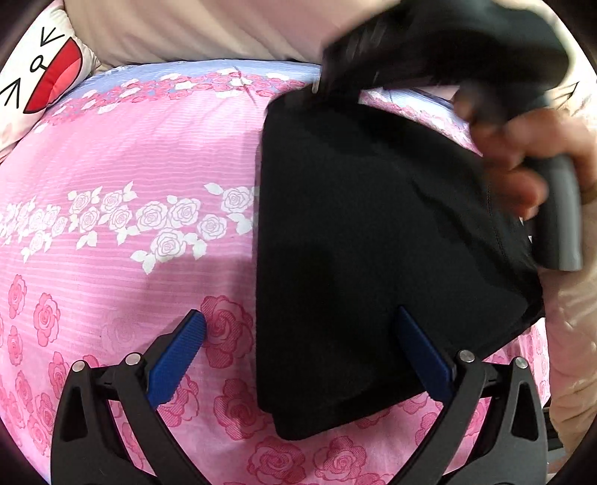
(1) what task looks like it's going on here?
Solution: someone seems to be handling or folding a piece of cloth using hand-held grippers.
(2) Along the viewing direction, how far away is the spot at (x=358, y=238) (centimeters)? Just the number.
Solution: 13.0
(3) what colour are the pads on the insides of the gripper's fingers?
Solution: the pads are blue.
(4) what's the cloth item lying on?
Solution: a bed with a floral sheet
